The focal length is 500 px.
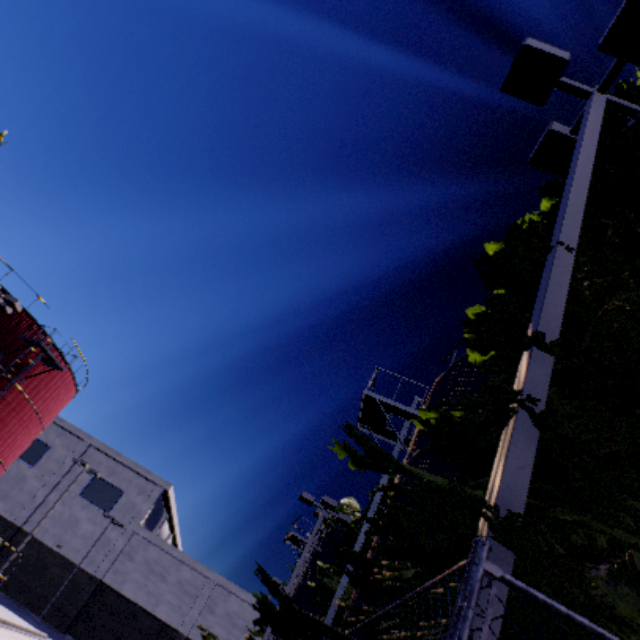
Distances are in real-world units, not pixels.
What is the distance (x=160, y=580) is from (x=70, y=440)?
18.6m

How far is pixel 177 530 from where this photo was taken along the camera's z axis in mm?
70465

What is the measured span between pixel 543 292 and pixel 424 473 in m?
1.87

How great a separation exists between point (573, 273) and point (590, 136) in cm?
227

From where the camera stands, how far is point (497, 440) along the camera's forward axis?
145 inches

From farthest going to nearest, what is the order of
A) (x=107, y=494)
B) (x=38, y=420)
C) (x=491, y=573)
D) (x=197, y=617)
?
(x=107, y=494) → (x=197, y=617) → (x=38, y=420) → (x=491, y=573)

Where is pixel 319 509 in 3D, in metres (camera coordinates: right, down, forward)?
(-0.04, 8.48, 23.04)

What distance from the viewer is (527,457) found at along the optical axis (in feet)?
11.0

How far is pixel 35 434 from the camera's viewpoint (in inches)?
1291

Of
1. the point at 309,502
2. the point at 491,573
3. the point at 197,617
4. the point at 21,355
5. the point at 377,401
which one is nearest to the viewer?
the point at 491,573

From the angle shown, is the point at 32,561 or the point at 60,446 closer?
the point at 32,561

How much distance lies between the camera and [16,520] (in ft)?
169

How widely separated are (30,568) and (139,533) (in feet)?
34.0

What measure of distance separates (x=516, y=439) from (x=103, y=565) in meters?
57.6

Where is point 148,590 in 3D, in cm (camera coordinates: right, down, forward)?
(-1692, 2663, 5077)

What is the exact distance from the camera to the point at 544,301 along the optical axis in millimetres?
4219

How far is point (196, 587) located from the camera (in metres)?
51.7

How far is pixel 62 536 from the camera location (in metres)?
52.0

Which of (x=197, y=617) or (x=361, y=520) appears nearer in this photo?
(x=361, y=520)

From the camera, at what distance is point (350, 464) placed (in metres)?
5.25

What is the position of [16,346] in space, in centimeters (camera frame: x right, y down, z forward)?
(-1718, 144, 2829)

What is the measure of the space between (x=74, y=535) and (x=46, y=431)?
12.4 metres

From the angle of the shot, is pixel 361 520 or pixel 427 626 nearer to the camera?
pixel 427 626
